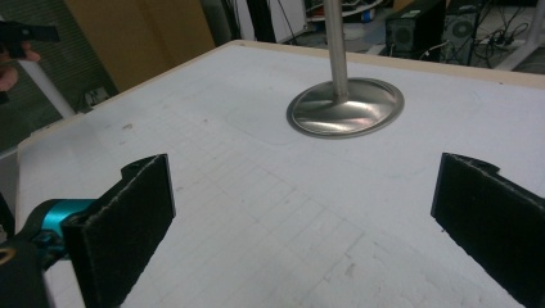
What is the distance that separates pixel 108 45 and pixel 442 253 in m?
1.996

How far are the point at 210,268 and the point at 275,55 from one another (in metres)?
0.473

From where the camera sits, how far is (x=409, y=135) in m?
0.288

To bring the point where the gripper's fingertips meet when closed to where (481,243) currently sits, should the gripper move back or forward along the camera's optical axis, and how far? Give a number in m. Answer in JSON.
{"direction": "back", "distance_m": 0.039}

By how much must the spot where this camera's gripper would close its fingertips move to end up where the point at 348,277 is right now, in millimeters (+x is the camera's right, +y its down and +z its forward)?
(43, 78, 77)

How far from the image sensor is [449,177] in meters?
0.083

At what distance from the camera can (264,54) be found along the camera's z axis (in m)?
0.608

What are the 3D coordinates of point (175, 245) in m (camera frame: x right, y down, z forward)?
(-0.086, 0.082, 0.248)

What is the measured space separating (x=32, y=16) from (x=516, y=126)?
2.729 m

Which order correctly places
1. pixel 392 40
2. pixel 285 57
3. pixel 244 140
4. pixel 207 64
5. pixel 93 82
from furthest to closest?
pixel 93 82
pixel 392 40
pixel 207 64
pixel 285 57
pixel 244 140

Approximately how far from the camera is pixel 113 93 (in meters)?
2.194

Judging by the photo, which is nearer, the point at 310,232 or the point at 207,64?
the point at 310,232

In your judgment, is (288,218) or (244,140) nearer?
(288,218)

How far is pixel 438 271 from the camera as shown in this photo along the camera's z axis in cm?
17.9

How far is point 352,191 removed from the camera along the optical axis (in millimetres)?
247

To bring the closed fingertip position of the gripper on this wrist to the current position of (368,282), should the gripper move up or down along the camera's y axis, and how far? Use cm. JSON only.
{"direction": "down", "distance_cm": 7.9}

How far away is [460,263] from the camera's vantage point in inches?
7.05

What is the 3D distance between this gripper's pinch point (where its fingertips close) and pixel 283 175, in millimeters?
175

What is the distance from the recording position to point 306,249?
8.42 inches

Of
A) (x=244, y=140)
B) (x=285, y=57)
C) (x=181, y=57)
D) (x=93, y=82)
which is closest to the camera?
(x=244, y=140)

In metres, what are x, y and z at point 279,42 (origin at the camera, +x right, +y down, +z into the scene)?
(0.064, -0.974, 2.456)

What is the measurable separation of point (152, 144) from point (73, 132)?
0.759 feet

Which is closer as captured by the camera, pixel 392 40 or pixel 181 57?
pixel 392 40

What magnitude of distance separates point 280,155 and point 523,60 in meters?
1.852

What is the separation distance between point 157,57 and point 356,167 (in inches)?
75.33

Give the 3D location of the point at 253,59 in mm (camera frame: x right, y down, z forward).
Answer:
(-39, -201, 598)

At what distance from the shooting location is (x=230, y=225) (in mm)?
251
